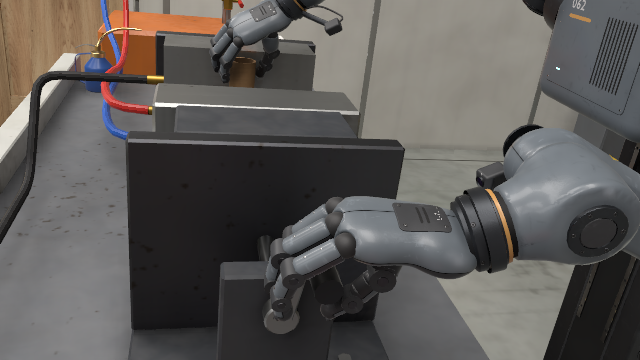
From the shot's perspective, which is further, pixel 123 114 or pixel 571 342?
pixel 123 114

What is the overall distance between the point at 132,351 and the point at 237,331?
181 mm

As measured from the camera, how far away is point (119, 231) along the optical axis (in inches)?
39.41

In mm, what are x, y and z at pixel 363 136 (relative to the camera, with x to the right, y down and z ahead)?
(293, -293, 3911)

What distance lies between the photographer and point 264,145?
0.656 m

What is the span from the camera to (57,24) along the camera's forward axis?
329.2 cm

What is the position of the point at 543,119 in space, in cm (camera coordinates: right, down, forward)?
(159.2, -43.1, 413.1)

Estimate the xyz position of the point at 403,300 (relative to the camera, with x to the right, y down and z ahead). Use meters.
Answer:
(0.131, 0.188, 0.906)

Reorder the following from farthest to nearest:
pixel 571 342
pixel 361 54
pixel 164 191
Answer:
pixel 361 54 → pixel 571 342 → pixel 164 191

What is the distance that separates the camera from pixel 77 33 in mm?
3332

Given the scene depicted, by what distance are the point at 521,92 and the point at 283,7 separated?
338.2 centimetres

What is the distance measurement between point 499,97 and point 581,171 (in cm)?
377.0

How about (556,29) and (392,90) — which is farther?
(392,90)

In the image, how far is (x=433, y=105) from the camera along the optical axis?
391.5 centimetres

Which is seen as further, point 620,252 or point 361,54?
point 361,54

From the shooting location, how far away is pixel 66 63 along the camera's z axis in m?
1.705

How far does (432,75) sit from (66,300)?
331.1cm

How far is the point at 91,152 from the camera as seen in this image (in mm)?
1291

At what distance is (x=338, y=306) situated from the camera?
0.490 m

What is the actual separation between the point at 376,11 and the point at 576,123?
1626 mm

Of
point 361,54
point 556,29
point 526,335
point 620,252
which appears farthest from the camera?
point 361,54

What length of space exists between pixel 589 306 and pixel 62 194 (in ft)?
3.557

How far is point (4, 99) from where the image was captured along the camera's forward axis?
339.4cm
